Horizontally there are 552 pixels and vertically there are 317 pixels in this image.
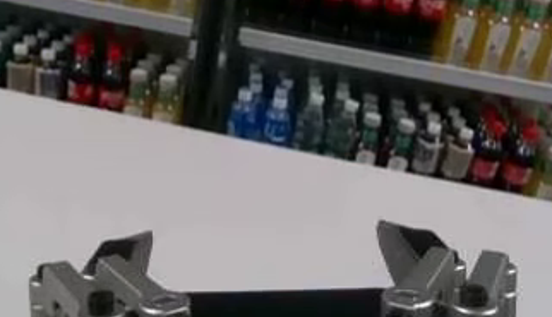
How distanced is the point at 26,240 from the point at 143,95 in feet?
3.20

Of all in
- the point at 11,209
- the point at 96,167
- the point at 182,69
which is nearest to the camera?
the point at 11,209

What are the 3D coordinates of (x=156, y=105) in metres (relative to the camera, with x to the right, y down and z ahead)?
(-0.284, -0.127, 1.331)

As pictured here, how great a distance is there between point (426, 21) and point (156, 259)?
39.74 inches

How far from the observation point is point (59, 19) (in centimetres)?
149.1

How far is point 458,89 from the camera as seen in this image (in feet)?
4.88

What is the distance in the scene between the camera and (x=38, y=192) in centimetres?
42.8

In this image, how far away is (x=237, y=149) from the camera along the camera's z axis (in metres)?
0.55

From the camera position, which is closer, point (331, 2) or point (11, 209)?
point (11, 209)

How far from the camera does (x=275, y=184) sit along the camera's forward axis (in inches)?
20.04

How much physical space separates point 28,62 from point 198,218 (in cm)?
104.9

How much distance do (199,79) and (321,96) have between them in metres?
0.29

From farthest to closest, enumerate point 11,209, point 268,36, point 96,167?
1. point 268,36
2. point 96,167
3. point 11,209

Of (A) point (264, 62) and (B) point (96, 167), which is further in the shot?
(A) point (264, 62)

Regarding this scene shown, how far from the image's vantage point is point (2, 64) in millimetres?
1321

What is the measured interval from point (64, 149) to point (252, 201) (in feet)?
0.56

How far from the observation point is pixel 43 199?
422 millimetres

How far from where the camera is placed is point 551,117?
1.47 m

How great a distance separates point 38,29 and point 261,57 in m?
0.59

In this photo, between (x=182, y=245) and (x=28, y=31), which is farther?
(x=28, y=31)

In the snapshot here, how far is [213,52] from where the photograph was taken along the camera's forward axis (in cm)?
119.9

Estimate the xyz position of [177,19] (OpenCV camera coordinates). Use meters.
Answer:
(-0.217, -0.305, 1.221)

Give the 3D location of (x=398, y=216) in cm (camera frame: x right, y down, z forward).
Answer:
(10.5, 4.9, 49.9)
